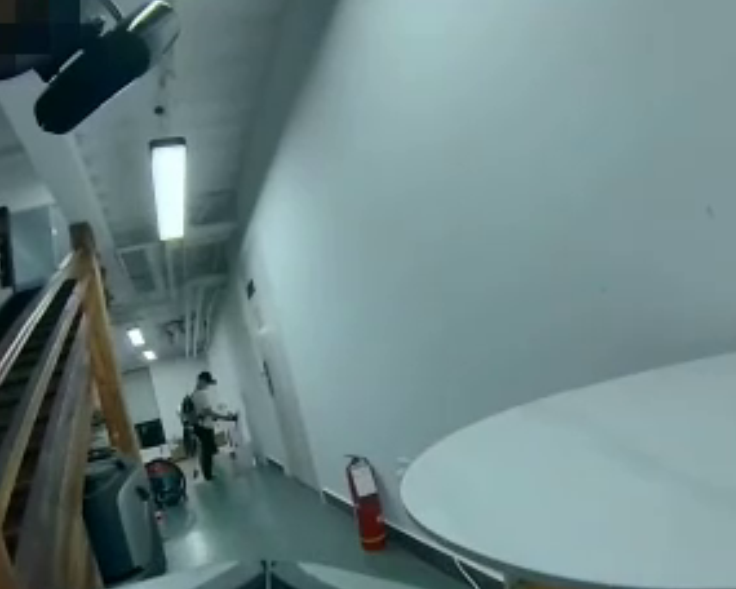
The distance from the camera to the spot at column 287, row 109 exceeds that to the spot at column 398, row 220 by 0.61 metres.
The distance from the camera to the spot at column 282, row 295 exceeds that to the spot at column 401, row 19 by 1.53 metres.
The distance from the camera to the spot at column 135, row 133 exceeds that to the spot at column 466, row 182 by 1.03 metres.
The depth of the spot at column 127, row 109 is 1.90 metres.
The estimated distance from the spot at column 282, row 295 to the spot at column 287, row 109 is 1.20 metres.
